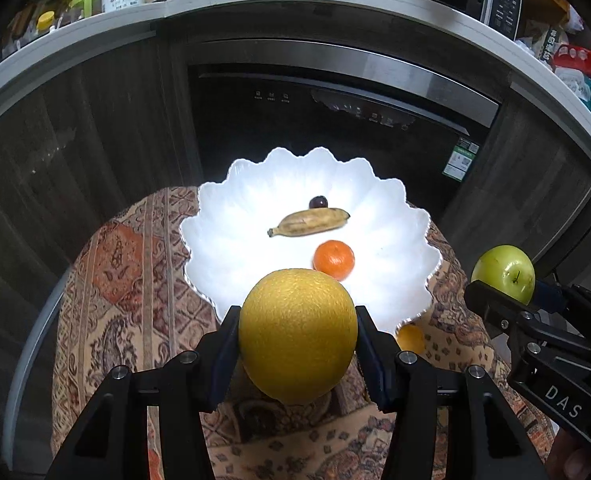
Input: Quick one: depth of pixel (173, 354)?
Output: Roughly 8.4 in from the viewpoint.
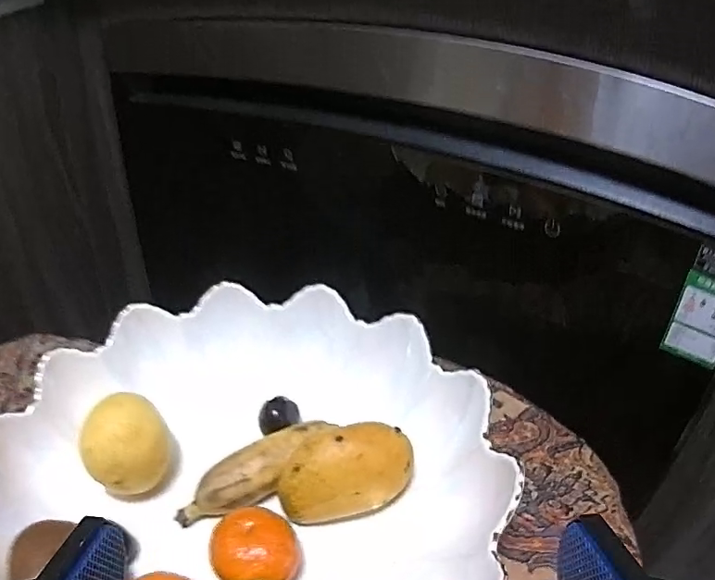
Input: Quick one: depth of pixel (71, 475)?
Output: Roughly 11.7 in from the viewpoint.
